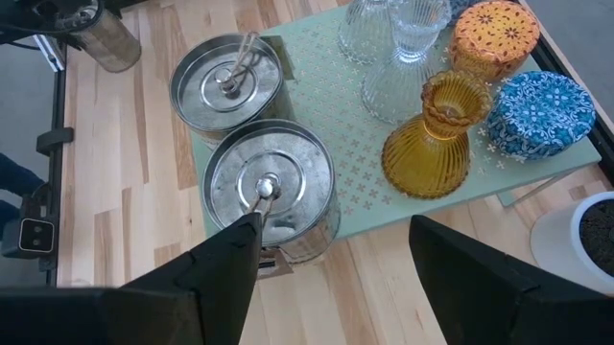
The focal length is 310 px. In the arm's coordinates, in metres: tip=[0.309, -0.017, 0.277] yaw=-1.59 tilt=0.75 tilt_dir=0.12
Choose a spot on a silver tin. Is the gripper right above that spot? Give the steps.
Silver tin: pixel (214, 110)
Spot straight below the gripper: (346, 277)
Gap right in the image ≈ -0.078 m
Gap up in the image ≈ 0.087 m
Image right, in the arm's axes = (cos(yaw), sin(yaw)) = (cos(-1.59), sin(-1.59)) = (-0.019, -1.000)
Image up, in the arm's axes = (-sin(yaw), cos(yaw)) = (1.000, -0.019)
Move = gap right · image right + gap up · image up = -0.078 · (-0.019, -1.000) + 0.087 · (1.000, -0.019) = (0.088, 0.076) m
Goal = tip + move = (0.309, -0.017) + (0.088, 0.076) = (0.397, 0.059) m
Distance to move = √(0.088² + 0.076²) = 0.116 m
Lined up (within 0.02 m)? 0.116 ≥ 0.02, so no
